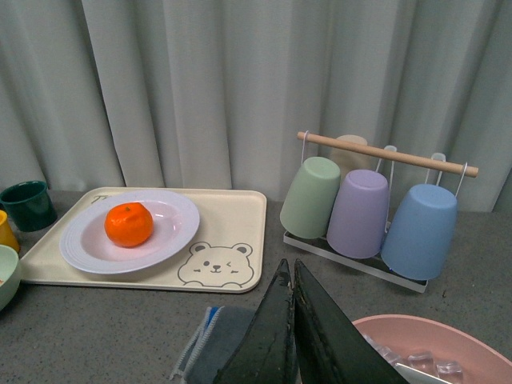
depth reading for the orange at (129, 222)	509 millimetres
nearer the camera, the pink bowl at (406, 334) or the plate at (86, 247)	the pink bowl
lens-to-cup rack at (374, 266) distance	481 millimetres
the orange at (129, 222) est. width	76 millimetres
